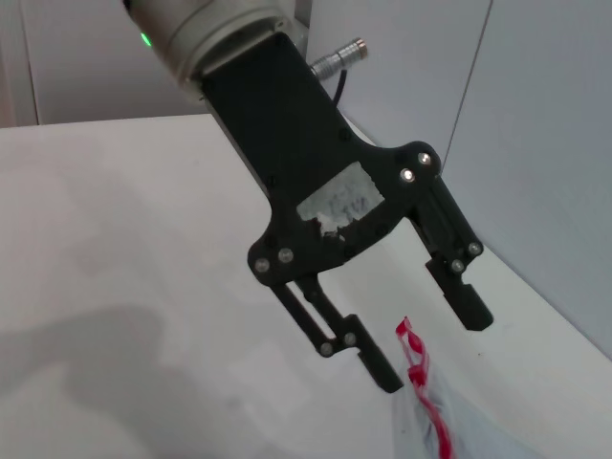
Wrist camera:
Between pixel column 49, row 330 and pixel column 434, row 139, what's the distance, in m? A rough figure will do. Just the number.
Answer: 0.44
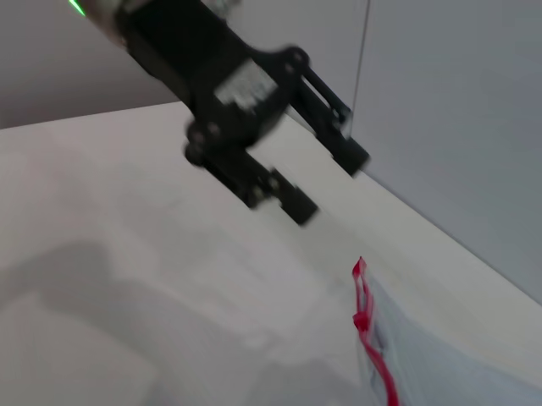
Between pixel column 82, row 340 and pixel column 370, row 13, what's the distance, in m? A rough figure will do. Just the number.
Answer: 0.44
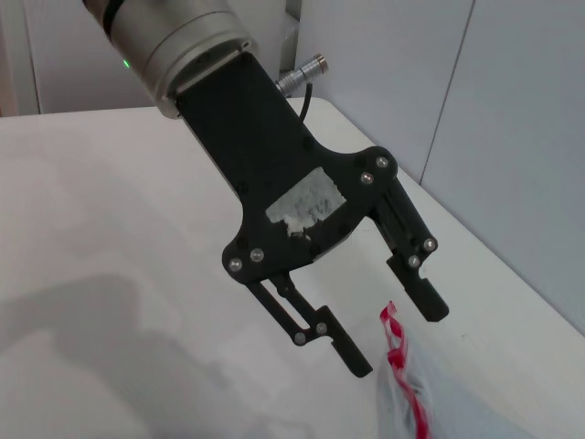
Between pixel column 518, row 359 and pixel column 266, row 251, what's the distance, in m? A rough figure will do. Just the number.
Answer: 0.31
